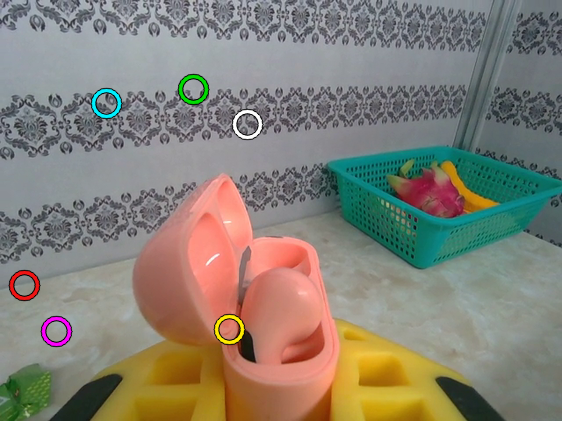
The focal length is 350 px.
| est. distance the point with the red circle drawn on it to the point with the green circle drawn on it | 13.6 in. |
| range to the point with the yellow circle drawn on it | 2.5 in. |
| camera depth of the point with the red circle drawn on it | 17.8 in. |
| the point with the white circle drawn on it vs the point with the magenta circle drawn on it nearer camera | The point with the magenta circle drawn on it. |
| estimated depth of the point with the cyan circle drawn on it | 16.6 in. |
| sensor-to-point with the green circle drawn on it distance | 18.4 in. |
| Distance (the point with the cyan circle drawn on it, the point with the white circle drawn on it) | 7.7 in. |
